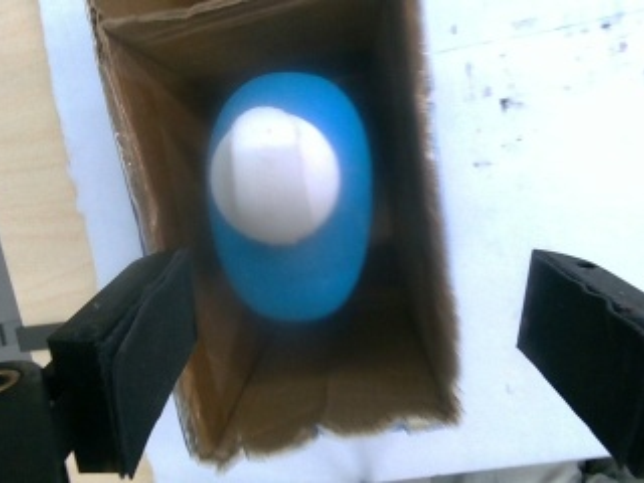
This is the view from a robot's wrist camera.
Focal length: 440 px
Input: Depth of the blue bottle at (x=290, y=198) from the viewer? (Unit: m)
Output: Close to 0.10 m.
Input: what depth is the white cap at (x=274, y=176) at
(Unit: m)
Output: The depth is 0.10 m.
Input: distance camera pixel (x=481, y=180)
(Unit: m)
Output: I'd estimate 0.29 m.
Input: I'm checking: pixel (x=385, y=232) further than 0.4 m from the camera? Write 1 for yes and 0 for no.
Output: 0
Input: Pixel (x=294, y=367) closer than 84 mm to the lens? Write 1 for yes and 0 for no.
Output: 0
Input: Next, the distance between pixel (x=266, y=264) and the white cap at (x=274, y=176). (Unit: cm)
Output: 3 cm
